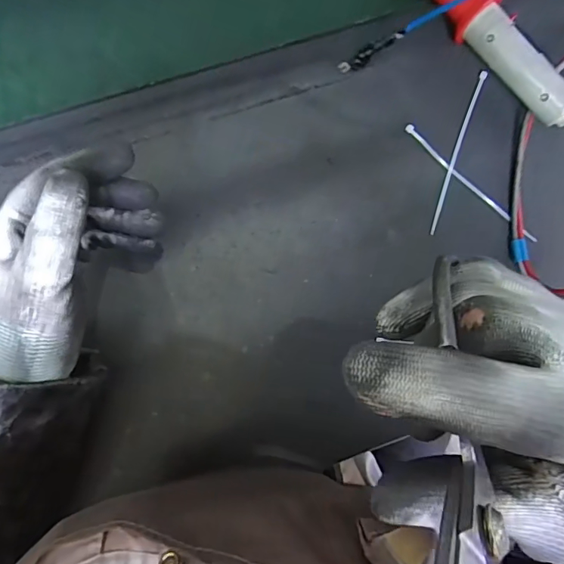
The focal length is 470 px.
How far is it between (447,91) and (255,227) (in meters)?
0.206

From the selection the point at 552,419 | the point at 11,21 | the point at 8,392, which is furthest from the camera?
the point at 11,21

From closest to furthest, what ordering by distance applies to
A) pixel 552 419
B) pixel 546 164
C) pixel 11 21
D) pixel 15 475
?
pixel 552 419 → pixel 15 475 → pixel 11 21 → pixel 546 164

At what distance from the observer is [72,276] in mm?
254

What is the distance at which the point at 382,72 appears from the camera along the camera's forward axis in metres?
0.395

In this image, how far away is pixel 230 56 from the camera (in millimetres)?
391

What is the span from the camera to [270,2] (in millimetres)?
394

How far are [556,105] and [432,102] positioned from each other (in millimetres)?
95

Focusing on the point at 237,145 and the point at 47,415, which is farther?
the point at 237,145

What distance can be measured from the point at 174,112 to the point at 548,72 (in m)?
0.299

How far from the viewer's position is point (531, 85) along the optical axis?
37.1 centimetres

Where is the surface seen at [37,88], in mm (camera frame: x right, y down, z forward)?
(-198, -156, 379)

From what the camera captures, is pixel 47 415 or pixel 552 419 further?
pixel 47 415

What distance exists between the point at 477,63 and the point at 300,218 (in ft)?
0.681

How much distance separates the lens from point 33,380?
26.2 centimetres

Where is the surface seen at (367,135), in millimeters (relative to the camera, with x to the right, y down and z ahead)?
(72, -124, 396)

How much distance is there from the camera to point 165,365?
0.374m

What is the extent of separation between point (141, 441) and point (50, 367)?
0.416ft

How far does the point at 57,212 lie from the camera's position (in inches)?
9.48

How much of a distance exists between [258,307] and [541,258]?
26.1 cm

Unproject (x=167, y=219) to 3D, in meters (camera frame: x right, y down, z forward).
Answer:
(-0.093, -0.051, 0.382)

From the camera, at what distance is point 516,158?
40.6 centimetres
